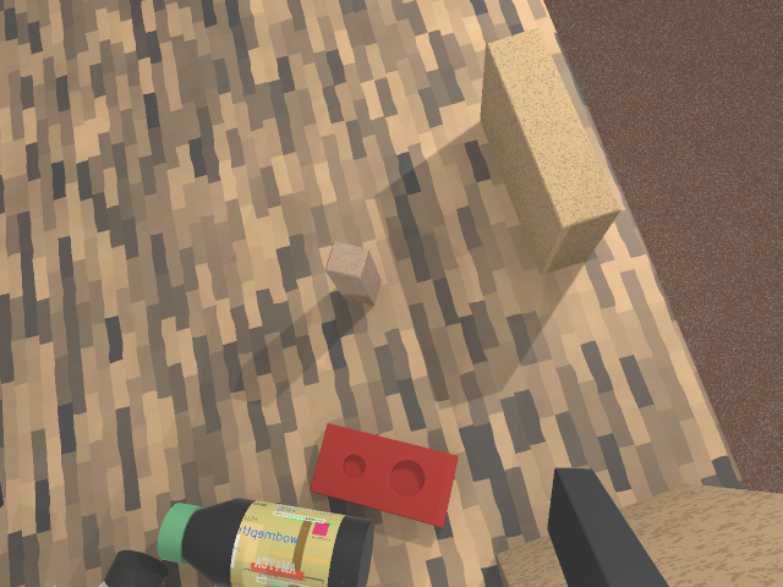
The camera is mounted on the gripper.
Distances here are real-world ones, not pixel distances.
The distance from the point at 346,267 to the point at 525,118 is 12.5 centimetres.
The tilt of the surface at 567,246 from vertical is 0 deg.
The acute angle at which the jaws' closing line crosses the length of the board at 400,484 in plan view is 11 deg.
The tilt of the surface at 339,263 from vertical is 90 deg.
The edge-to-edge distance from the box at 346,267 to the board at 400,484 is 7.8 centimetres.
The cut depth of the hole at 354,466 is 0.3 centimetres.
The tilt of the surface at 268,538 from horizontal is 21 deg.
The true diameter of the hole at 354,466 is 1.3 centimetres.
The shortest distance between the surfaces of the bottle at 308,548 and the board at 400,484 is 0.8 centimetres.
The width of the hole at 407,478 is 2.0 centimetres.
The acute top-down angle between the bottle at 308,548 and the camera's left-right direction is 8 deg.
